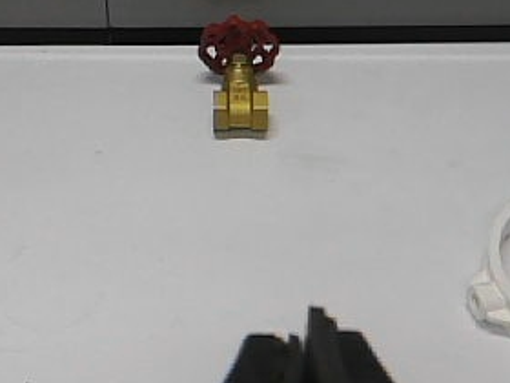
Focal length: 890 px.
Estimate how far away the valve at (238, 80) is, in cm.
55.1
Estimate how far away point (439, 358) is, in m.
0.427
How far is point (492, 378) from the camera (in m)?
0.419
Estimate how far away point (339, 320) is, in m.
0.442
